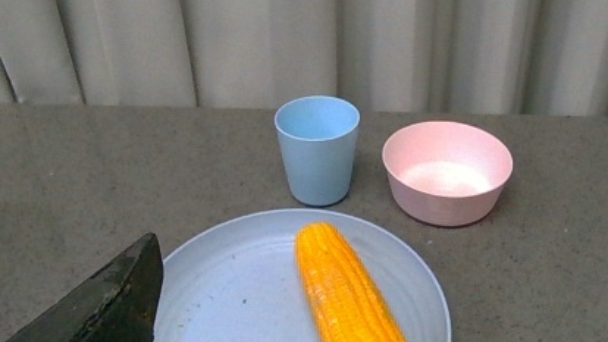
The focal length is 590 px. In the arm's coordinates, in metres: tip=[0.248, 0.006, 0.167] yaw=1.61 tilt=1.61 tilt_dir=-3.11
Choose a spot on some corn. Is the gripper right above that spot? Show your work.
Corn: at (354, 316)
Where the gripper would land: below the picture
Offset right in the picture ≈ -0.005 m
Offset up in the picture ≈ 0.196 m
Picture right, in the arm's axes = (cos(yaw), sin(yaw)) = (cos(1.61), sin(1.61)) = (-0.039, 0.999)
Picture up, in the arm's axes = (-sin(yaw), cos(yaw)) = (-0.999, -0.039)
Move = offset right * picture right + offset up * picture up = -0.005 * (-0.039, 0.999) + 0.196 * (-0.999, -0.039) = (-0.196, -0.013) m
Goal = tip + move = (0.248, 0.006) + (-0.196, -0.013) = (0.052, -0.007) m
Distance to move = sqrt((-0.196)^2 + (-0.013)^2) = 0.196 m
Lined up (within 0.02 m)? 0.196 >= 0.02, so no
